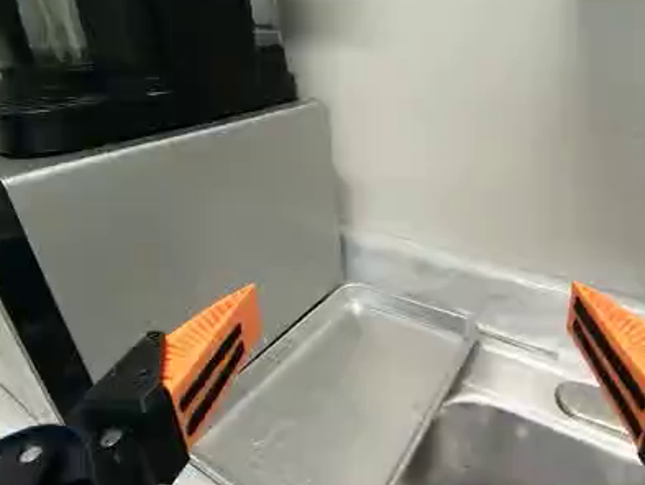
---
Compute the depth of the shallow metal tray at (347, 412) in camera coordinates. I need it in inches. That's 19.4 inches.
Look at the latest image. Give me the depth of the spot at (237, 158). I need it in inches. Its depth is about 17.5 inches.
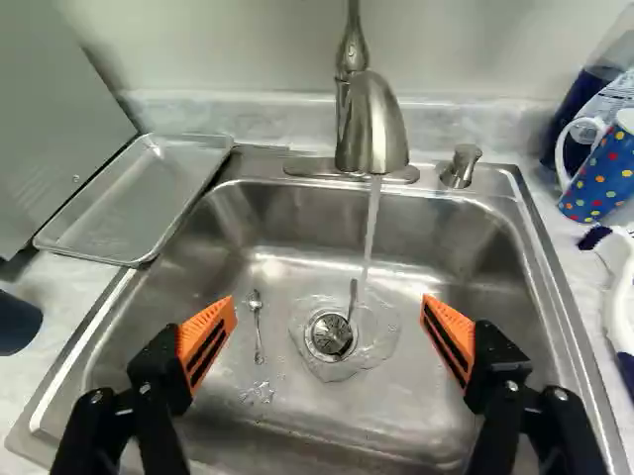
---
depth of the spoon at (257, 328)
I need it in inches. About 20.4 inches from the camera.
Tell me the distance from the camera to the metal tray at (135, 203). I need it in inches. I'd say 17.6 inches.
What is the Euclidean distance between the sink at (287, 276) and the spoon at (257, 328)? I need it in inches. My estimate is 5.3 inches.
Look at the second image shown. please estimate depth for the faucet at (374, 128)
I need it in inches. The depth is 7.8 inches.
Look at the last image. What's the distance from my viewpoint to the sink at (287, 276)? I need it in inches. I'd say 22.8 inches.
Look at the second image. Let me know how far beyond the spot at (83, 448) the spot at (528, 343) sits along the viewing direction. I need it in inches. The gap is 8.9 inches.
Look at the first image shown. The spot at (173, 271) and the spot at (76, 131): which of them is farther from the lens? The spot at (173, 271) sits farther back.
